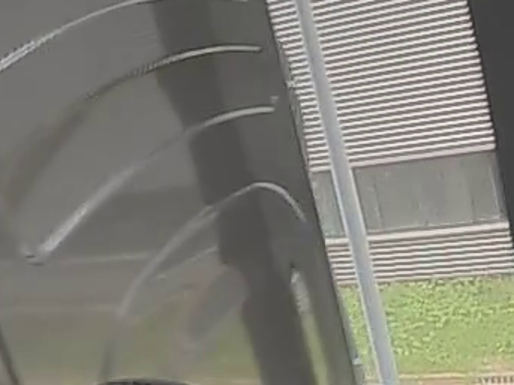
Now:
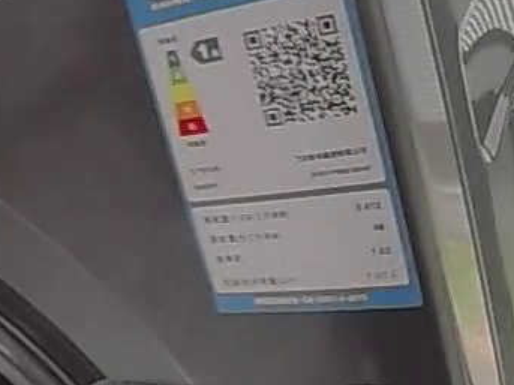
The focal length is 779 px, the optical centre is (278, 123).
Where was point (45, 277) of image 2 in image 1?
out of view
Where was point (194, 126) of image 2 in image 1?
out of view
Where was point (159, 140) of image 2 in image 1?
out of view
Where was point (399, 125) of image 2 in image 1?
out of view
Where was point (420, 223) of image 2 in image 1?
out of view
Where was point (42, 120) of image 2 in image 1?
out of view
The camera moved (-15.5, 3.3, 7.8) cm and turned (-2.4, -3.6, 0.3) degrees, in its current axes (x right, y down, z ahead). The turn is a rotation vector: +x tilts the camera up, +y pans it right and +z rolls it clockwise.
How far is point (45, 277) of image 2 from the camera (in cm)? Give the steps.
Same point in image 1: out of view, so can't triangulate
Estimated depth ≈ 28.0 cm
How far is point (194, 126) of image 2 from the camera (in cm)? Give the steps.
Same point in image 1: out of view, so can't triangulate
Estimated depth ≈ 22.2 cm
